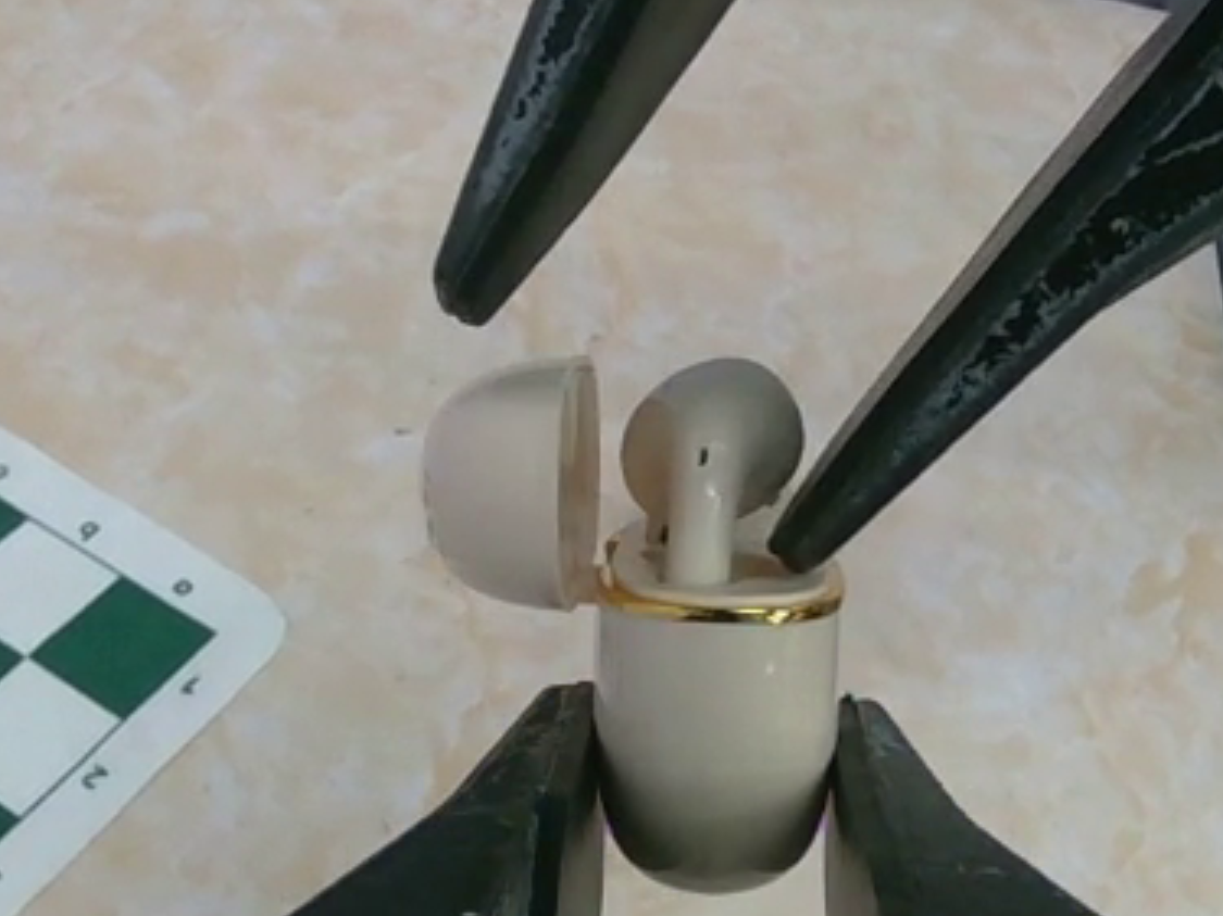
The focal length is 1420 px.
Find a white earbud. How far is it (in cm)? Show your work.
Pixel: (709, 448)
Edges: (664, 527), (759, 367)
Size in pixels = sqrt((759 - 664)**2 + (527 - 367)**2) = 186 px
Physical size ~ 1.7 cm
Depth = focal length * physical size / size in pixels = 1420 * 1.7 / 186 = 13.0 cm
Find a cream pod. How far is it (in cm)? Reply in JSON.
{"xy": [719, 620], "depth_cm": 11.7}
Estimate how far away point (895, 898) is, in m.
0.092
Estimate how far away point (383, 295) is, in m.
0.516
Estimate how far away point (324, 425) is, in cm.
47.4
